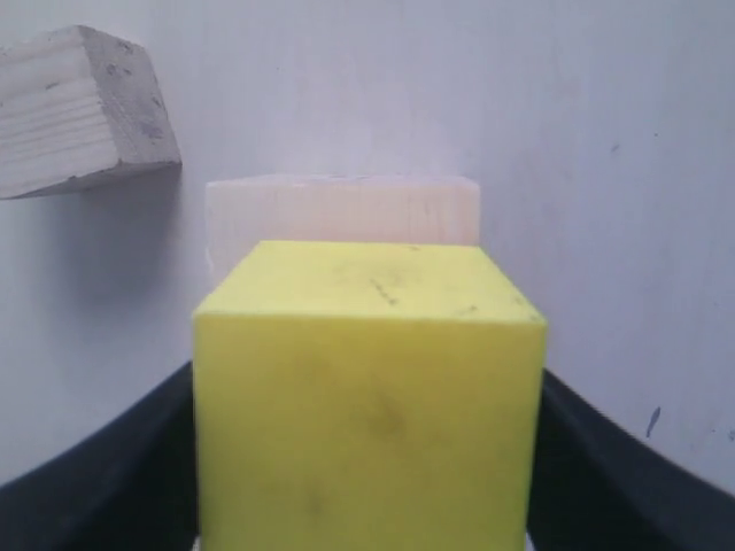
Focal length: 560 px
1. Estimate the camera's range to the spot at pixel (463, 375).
About 8.9 centimetres
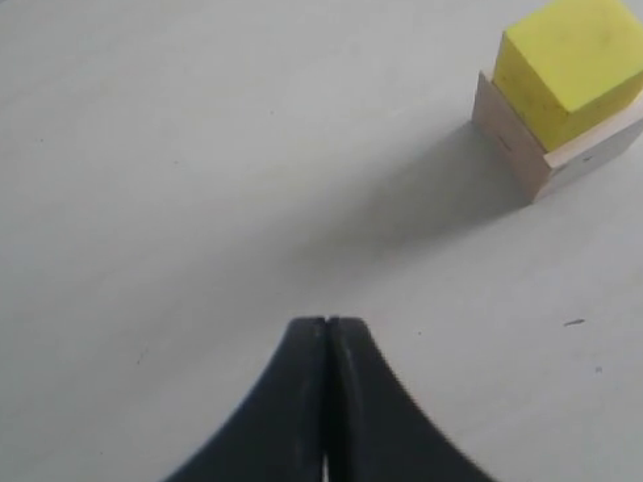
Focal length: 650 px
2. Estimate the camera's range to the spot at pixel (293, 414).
About 8.4 centimetres
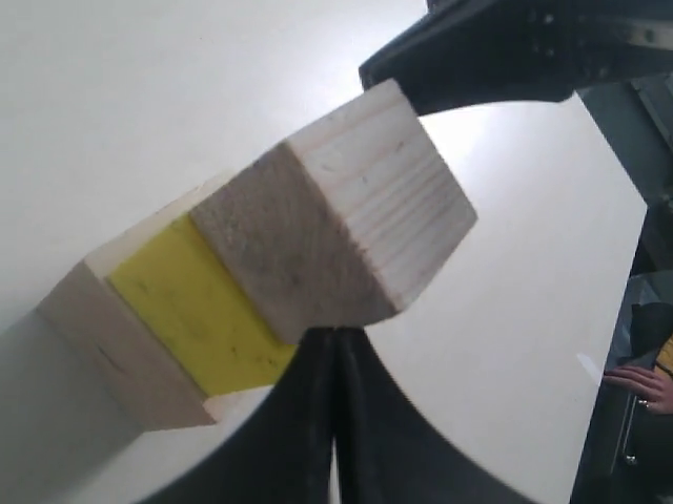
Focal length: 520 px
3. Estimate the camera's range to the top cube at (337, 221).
About 11.7 centimetres
